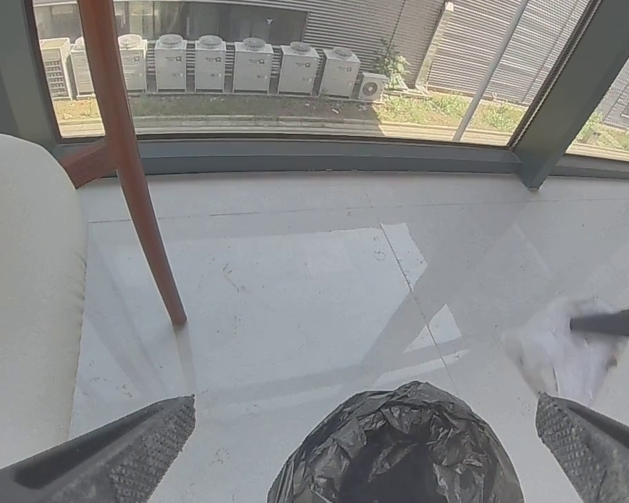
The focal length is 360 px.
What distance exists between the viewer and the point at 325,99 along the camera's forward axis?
0.890 metres

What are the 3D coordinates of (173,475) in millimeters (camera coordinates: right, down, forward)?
(-215, 333, 481)

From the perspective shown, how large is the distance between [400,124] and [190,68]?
0.597 m

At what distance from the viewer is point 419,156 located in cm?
101.3

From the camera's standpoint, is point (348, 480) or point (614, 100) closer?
point (348, 480)

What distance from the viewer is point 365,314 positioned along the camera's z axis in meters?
0.717

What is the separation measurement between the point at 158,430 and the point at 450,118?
3.758ft

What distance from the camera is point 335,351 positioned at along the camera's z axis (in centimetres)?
65.6

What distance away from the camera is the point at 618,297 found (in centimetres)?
88.7

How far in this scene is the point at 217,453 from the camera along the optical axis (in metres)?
0.514

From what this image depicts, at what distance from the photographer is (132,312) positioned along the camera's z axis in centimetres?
62.8

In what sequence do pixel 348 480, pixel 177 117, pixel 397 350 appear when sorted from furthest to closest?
pixel 177 117
pixel 397 350
pixel 348 480

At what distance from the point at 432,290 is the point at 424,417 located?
1.517 feet

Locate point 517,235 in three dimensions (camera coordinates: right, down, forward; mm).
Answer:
(594, -44, 967)

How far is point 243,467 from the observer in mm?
507

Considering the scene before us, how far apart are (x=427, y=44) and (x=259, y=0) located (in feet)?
1.446

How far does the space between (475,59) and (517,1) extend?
0.202m

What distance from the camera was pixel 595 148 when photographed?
132.3cm

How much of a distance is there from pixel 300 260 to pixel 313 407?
0.307 m

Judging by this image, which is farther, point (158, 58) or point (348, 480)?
point (158, 58)

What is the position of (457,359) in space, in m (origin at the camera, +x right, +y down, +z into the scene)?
(0.283, 0.222, 0.683)

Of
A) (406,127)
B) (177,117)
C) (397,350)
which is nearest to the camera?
(397,350)
